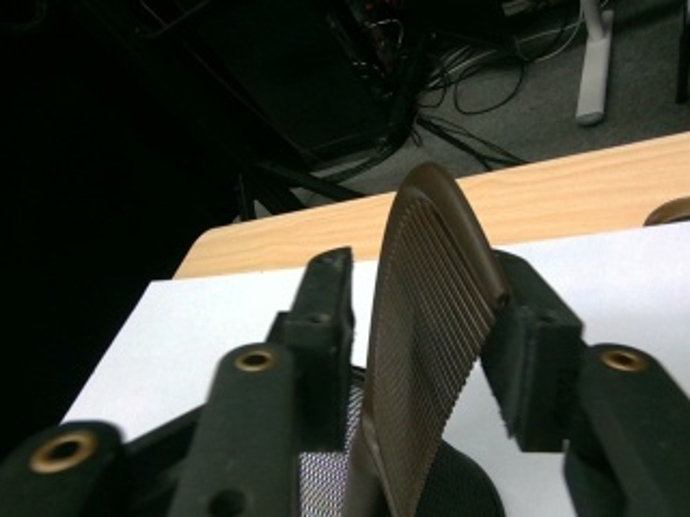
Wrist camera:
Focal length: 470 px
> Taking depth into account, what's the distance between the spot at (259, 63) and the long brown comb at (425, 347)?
Close to 1.53 m.
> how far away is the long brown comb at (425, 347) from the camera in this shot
I'd say 0.11 m.
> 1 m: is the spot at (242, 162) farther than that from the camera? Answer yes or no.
Yes.
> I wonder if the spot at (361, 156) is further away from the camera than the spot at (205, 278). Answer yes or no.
Yes.
